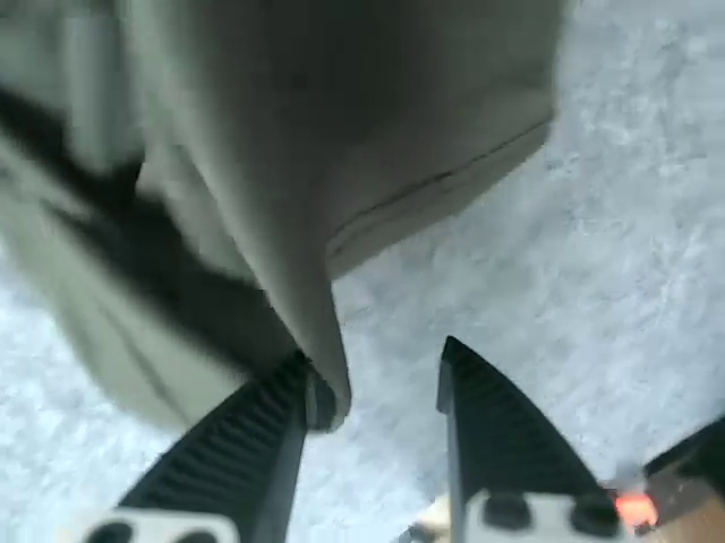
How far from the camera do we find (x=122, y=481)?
22.3cm

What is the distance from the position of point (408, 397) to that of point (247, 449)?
122 mm

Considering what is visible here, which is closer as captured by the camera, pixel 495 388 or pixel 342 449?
pixel 495 388

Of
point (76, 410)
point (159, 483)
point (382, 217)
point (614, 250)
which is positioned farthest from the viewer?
point (76, 410)

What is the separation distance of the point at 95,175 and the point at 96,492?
0.15 metres

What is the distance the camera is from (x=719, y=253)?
18.5 centimetres

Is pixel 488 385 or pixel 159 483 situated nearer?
pixel 159 483

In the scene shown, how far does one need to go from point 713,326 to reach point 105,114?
8.96 inches

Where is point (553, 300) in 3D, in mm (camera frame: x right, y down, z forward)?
(72, 10, 191)

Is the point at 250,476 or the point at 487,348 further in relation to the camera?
the point at 487,348

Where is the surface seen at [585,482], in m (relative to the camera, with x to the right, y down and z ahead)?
(0.036, 0.034, 0.083)

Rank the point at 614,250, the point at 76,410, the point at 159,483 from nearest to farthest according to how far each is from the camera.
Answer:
1. the point at 159,483
2. the point at 614,250
3. the point at 76,410

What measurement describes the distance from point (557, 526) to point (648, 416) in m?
0.18

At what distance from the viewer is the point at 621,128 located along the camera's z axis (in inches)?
6.41

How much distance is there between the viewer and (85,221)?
0.16 metres

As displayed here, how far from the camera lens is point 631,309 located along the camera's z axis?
0.637 ft

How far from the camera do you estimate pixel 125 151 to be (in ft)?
0.52

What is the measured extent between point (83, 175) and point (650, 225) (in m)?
0.19

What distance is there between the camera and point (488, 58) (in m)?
0.14

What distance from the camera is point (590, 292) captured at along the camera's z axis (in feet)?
0.62

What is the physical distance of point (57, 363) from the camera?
0.19 m

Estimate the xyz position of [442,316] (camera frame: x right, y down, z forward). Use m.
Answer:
(0.031, 0.016, 0.192)
